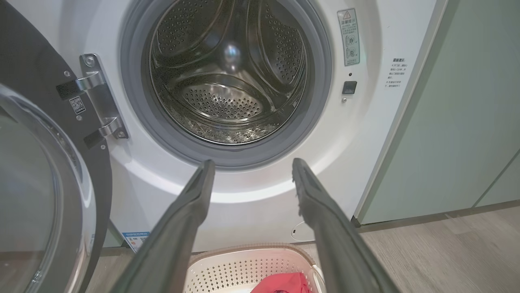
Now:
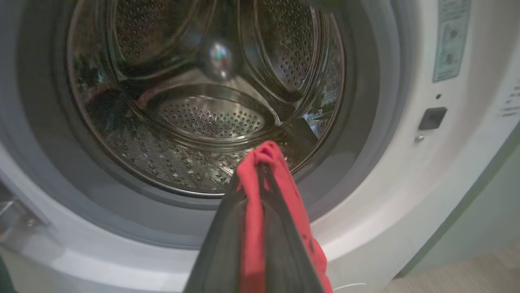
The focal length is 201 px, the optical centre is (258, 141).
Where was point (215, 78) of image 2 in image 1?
[226, 70]
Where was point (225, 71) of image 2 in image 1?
[234, 66]
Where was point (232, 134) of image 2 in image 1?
[237, 117]
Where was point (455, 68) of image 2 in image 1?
[356, 58]
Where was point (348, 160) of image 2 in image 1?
[305, 112]
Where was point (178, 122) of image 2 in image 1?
[195, 104]
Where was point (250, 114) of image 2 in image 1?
[252, 101]
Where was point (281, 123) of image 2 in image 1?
[275, 109]
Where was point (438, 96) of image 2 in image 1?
[350, 74]
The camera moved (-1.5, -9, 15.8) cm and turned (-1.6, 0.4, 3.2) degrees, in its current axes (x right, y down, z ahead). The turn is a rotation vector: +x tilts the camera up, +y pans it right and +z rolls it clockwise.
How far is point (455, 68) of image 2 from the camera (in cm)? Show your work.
Match in image 1: (356, 58)
Lens distortion: too large to triangulate
Estimated depth ≈ 15.8 cm
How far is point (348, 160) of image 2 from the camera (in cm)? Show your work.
Match in image 1: (305, 112)
Lens distortion: small
Corrected for the turn = (305, 112) rotated by (1.6, -0.4, -3.2) degrees = (302, 104)
Disparity in y = 104 - 160 = -56 px
Pixels from centre = 104 - 141 = -37 px
Depth = (focal length × move down - pixels from centre × move ahead) / disparity = (201 × (-9) - (-37) × 15.8) / (-56) = (-1809 - (-584.6)) / (-56) = -1224.4 / (-56) = 21.9 cm
